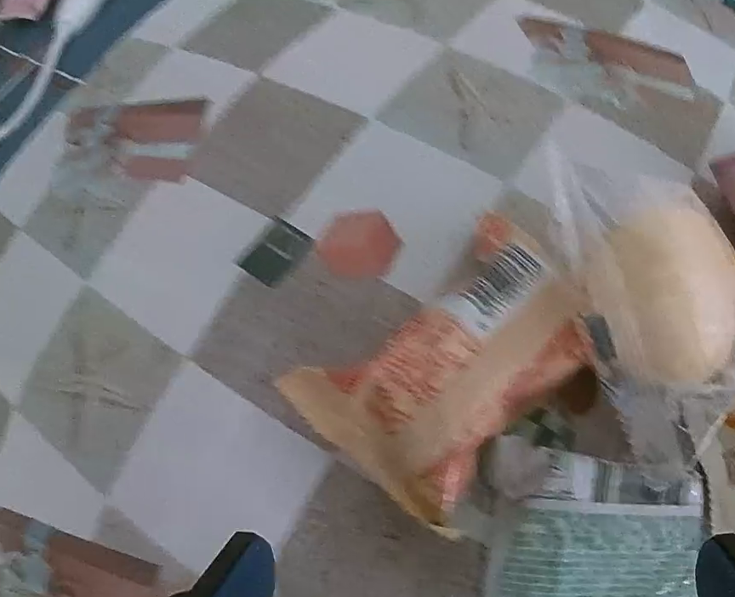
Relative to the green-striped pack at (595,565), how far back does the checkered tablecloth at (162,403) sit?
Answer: The checkered tablecloth at (162,403) is farther by 5.7 centimeters.
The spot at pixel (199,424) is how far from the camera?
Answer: The spot at pixel (199,424) sits about 17.0 centimeters away.
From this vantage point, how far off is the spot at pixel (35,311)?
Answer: Estimated at 19.6 centimeters.
